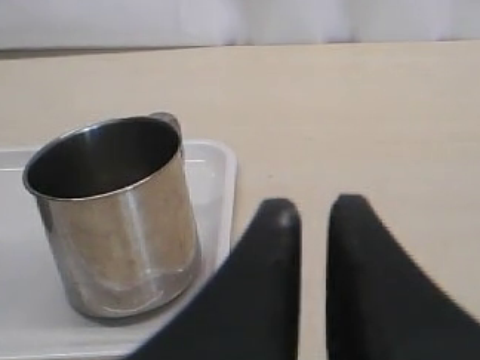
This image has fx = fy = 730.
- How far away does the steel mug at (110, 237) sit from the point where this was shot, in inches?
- Roughly 14.2 in from the viewpoint.
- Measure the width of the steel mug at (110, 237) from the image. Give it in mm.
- The steel mug at (110, 237): about 74 mm.
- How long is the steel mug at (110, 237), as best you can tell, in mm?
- Somewhere around 108 mm.
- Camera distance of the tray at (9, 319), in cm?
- Its depth is about 39.9 cm.
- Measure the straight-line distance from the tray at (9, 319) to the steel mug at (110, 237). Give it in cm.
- It's about 9.0 cm.
